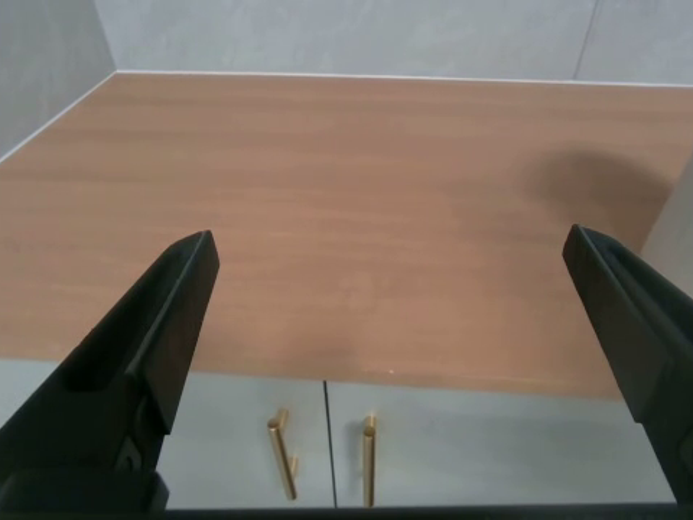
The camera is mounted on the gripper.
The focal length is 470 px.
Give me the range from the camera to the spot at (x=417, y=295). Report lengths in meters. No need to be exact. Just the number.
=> 0.41
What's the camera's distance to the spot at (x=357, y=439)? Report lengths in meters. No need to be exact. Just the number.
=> 0.44
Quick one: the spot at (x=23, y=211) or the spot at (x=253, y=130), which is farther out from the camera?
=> spot at (x=253, y=130)
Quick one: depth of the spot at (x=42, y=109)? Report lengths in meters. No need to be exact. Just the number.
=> 0.68
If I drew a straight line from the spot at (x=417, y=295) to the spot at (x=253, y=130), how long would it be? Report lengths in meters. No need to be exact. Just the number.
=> 0.38
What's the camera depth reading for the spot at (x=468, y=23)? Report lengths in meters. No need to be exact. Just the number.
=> 0.75
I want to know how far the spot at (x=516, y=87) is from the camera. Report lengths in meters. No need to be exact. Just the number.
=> 0.79
